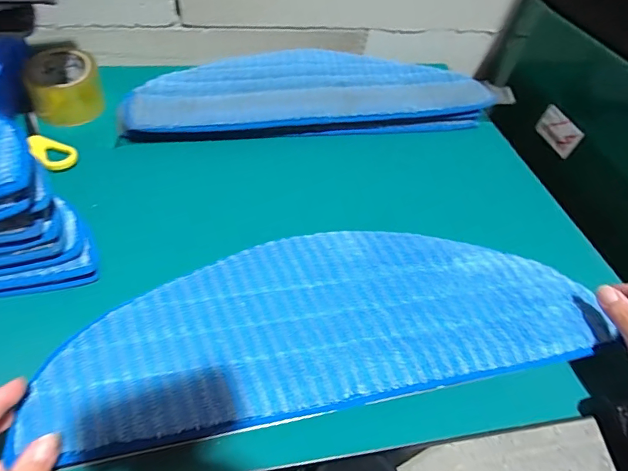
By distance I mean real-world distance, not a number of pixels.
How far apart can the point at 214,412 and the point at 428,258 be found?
24.8 cm

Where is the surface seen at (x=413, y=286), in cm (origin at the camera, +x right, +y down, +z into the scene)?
(9.2, 4.8, 40.3)

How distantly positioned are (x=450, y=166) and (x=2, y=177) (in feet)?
1.887

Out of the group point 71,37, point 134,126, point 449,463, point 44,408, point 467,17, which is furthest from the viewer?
point 449,463

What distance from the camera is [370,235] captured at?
1.423ft

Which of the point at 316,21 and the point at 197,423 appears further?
the point at 316,21

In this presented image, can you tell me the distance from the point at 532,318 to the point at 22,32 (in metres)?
0.599

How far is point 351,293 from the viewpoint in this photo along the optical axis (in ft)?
1.269

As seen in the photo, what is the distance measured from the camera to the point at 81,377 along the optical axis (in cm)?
29.9

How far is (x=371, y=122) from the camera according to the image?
0.600 m

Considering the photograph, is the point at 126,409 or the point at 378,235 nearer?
the point at 126,409

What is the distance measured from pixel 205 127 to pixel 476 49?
0.538 meters

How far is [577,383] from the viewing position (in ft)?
1.349

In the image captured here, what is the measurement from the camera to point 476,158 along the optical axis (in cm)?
64.0

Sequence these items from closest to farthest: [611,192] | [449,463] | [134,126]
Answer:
1. [134,126]
2. [611,192]
3. [449,463]

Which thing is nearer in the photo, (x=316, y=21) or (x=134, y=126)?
(x=134, y=126)

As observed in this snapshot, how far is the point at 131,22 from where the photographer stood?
605 mm

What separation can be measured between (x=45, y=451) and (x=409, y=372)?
0.867 feet

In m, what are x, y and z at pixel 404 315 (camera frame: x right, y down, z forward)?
(0.079, 0.071, 0.380)

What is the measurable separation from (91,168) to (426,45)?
2.067 feet

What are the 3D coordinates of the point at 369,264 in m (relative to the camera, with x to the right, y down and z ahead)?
(0.052, 0.028, 0.409)

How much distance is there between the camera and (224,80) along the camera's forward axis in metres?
0.570

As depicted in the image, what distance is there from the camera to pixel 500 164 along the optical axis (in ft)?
2.015
